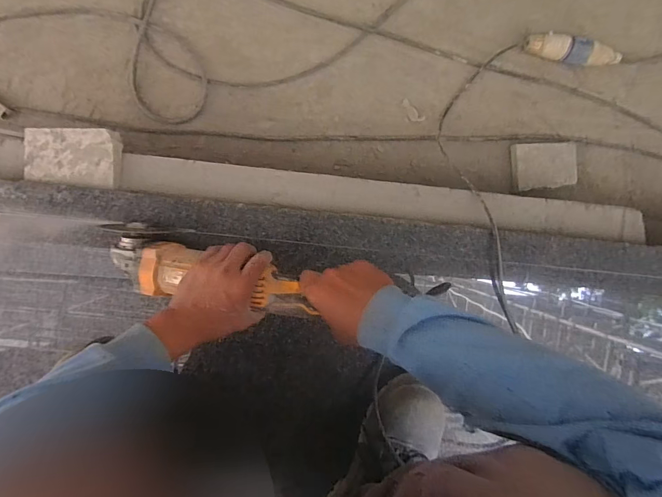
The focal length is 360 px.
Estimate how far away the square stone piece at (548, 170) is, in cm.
75.5
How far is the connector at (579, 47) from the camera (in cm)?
74.8
